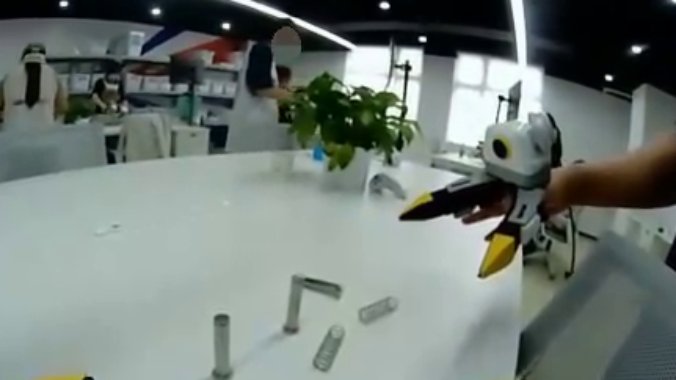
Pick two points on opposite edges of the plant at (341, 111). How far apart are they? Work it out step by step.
Physical span ≈ 32.3 cm
Opposite edges: (309, 83), (392, 158)
Span in pixels = sqrt((392 - 309)^2 + (158 - 83)^2) = 112 px
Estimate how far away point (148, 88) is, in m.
4.317
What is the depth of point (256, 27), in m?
5.001
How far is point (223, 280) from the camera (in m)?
0.387
